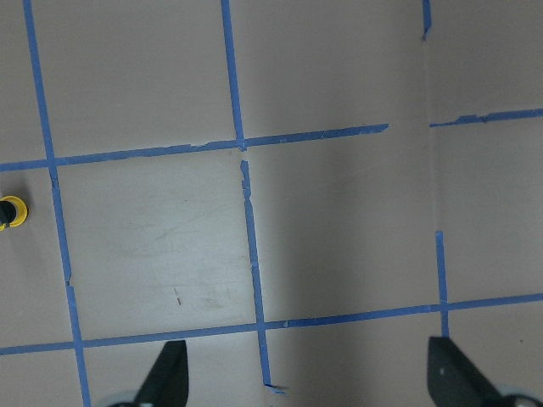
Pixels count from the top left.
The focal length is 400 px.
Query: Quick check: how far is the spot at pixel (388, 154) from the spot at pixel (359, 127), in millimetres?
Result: About 49 mm.
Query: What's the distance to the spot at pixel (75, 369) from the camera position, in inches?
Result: About 20.5 in.
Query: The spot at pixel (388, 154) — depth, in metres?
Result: About 0.490 m.
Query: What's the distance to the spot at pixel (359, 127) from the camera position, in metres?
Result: About 0.484 m.
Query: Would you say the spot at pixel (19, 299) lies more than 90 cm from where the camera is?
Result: No.
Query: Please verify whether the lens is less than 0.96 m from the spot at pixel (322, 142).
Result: Yes.
